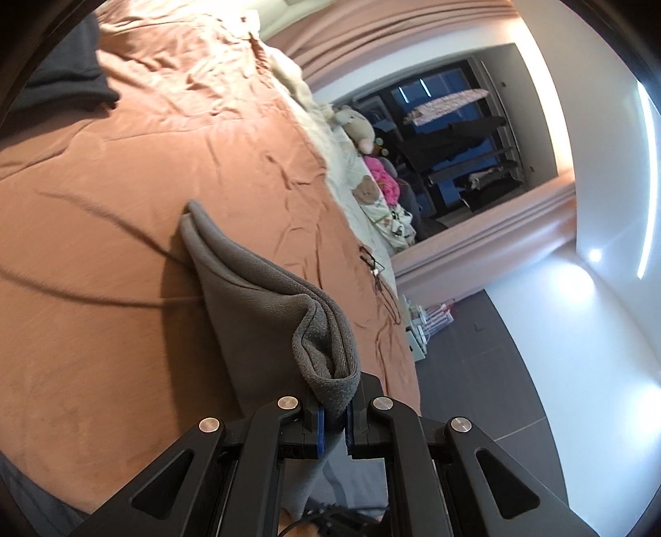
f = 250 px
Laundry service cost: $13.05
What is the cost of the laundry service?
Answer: The laundry service costs $13.05.
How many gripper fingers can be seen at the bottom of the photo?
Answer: There are two gripper fingers.
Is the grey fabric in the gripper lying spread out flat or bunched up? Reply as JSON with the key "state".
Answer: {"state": "bunched up"}
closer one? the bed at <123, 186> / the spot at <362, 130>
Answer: bed
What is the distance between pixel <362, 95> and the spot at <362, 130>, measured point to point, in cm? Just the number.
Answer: 93.2
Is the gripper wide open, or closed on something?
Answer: The gripper is closed on a piece of grey fabric.
